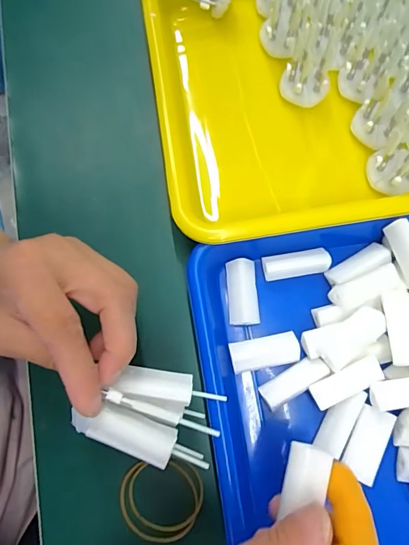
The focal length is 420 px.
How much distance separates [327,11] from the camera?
0.32 m

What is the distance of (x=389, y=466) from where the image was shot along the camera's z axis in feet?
0.88

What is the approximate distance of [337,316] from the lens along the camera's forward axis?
10.96 inches

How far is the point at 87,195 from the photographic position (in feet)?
1.16

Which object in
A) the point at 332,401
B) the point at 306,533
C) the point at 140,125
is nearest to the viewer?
the point at 306,533

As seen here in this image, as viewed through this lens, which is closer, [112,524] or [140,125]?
[112,524]

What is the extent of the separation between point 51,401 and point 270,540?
0.18m

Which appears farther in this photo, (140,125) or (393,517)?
(140,125)

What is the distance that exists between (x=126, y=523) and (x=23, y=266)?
182mm

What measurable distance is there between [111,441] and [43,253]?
0.10 metres

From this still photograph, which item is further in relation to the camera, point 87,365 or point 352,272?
point 352,272

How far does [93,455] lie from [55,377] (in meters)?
0.06

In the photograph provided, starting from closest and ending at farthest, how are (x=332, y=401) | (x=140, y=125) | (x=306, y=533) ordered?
(x=306, y=533) → (x=332, y=401) → (x=140, y=125)

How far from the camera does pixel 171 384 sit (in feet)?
0.73

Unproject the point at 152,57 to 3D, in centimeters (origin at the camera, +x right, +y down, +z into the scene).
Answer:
(-4.2, -17.4, 33.6)

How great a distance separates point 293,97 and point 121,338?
0.24m

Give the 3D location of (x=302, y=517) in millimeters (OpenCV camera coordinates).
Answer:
(43, 108, 183)

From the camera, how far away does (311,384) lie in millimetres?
263

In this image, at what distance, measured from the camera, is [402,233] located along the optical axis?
280 millimetres

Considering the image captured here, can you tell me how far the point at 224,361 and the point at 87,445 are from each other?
0.369 feet

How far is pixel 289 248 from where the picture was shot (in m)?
0.30

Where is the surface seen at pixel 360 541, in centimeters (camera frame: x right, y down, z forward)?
(6.5, 11.3, 17.4)

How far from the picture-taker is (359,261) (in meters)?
0.29
